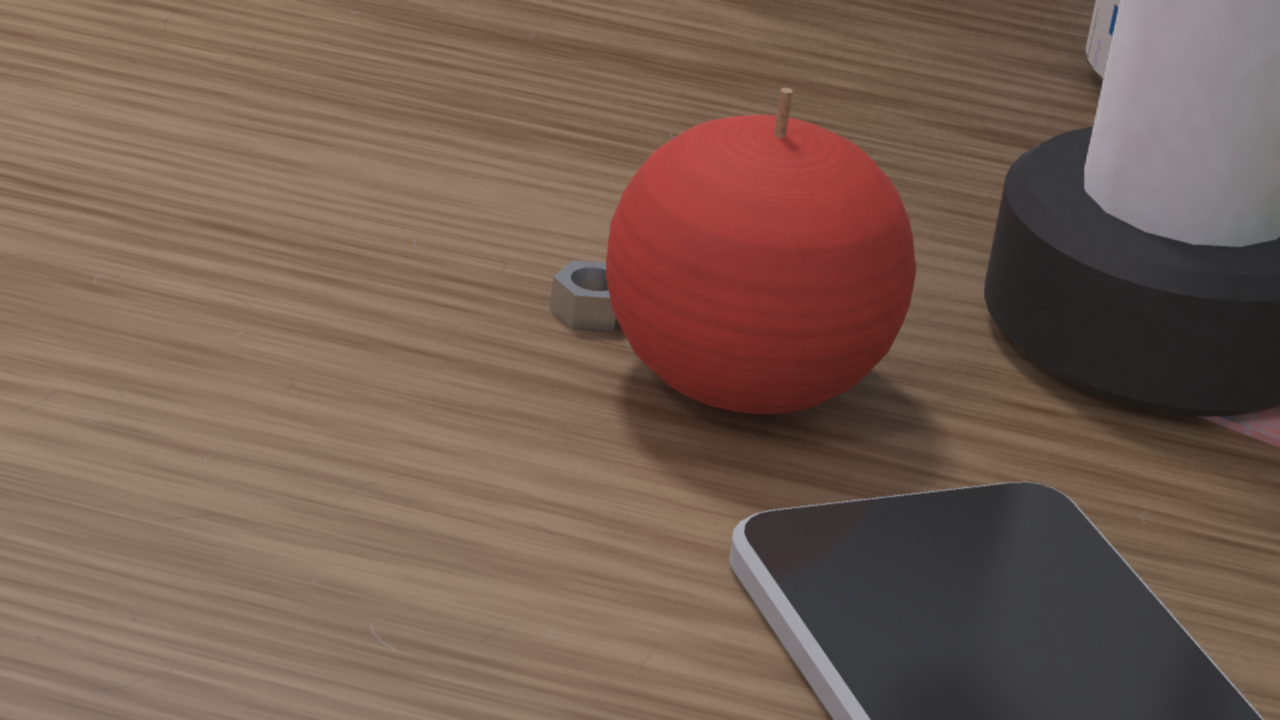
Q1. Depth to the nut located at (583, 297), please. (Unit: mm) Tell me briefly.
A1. It's 607 mm away.

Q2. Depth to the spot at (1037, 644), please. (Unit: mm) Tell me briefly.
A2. It's 512 mm away.

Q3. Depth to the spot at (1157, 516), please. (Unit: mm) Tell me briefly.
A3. It's 571 mm away.

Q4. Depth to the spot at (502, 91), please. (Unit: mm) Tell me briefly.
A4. It's 713 mm away.

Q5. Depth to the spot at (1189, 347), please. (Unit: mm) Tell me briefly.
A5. It's 592 mm away.

